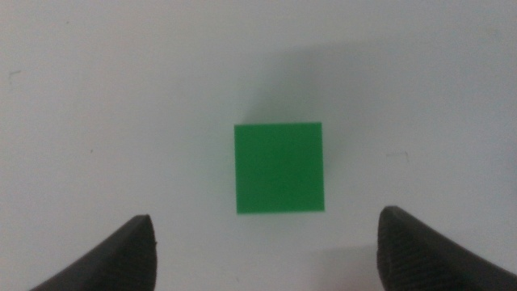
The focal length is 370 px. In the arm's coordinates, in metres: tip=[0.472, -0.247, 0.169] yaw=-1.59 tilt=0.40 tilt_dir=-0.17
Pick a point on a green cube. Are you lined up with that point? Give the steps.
Green cube: pixel (279, 150)
Going straight down, the gripper lands at: (257, 205)
Gap right in the image ≈ 0.013 m
Gap up in the image ≈ 0.030 m
Image right, in the arm's axes = (cos(yaw), sin(yaw)) = (cos(-1.59), sin(-1.59)) = (-0.019, -1.000)
Image up, in the arm's axes = (-sin(yaw), cos(yaw)) = (1.000, -0.019)
Move = gap right × image right + gap up × image up = 0.013 × (-0.019, -1.000) + 0.030 × (1.000, -0.019) = (0.030, -0.014) m
New position = tip + move = (0.472, -0.247) + (0.030, -0.014) = (0.502, -0.261) m
Length of the move = √(0.030² + (-0.014)²) = 0.033 m
Lined up (within 0.02 m)? 0.033 ≥ 0.02, so no
